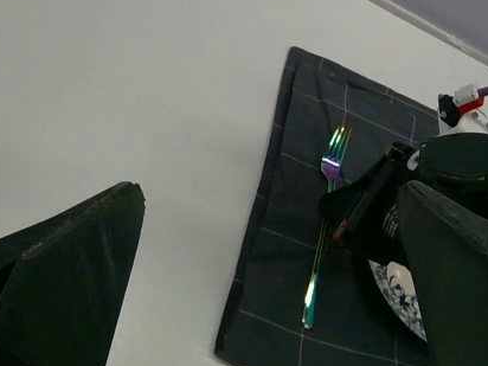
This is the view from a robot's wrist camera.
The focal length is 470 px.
Q1. Give the lateral move that would center the gripper on the fork at x=331, y=162.
1. left by 52 millimetres 2. right by 52 millimetres
A1. 2. right by 52 millimetres

Q2. For the plate at x=395, y=281, what's the left/right correction for the gripper?
1. left by 114 millimetres 2. right by 114 millimetres
A2. 2. right by 114 millimetres

Q3. Work out how far the gripper fingertips are from the cloth at x=360, y=357.
1. 87 millimetres 2. 213 millimetres 3. 334 millimetres 4. 136 millimetres
A3. 3. 334 millimetres

